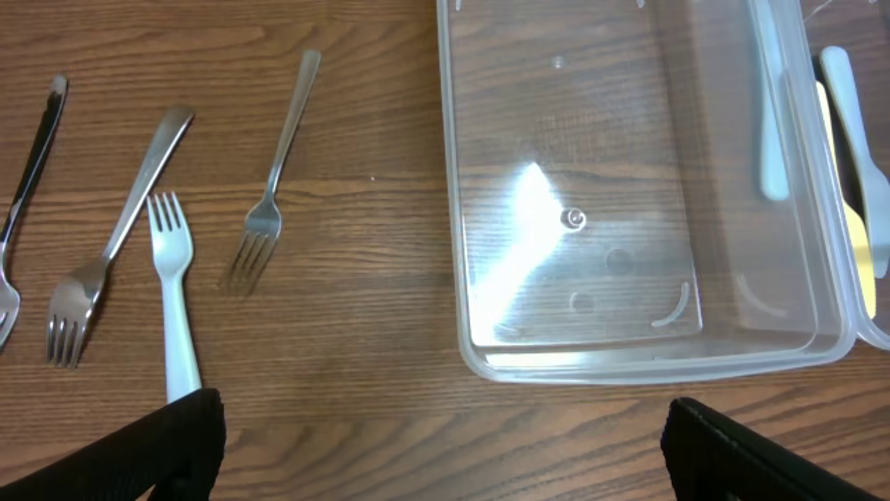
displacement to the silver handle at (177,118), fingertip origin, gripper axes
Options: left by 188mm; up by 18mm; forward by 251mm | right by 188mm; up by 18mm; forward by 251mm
left by 188mm; up by 18mm; forward by 251mm
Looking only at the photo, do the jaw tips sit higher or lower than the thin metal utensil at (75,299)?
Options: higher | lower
lower
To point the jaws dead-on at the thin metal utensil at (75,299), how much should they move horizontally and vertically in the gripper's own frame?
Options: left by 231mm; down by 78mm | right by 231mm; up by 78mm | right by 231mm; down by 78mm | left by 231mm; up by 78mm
left by 231mm; down by 78mm
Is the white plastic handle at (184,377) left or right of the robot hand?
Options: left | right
left
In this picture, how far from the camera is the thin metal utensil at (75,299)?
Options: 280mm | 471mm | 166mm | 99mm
280mm
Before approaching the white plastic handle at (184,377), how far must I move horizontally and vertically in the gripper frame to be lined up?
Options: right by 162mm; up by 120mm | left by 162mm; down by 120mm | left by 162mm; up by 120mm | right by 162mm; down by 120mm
left by 162mm; down by 120mm
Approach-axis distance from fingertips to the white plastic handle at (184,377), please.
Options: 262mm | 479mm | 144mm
144mm
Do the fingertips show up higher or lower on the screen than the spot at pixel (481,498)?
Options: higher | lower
higher
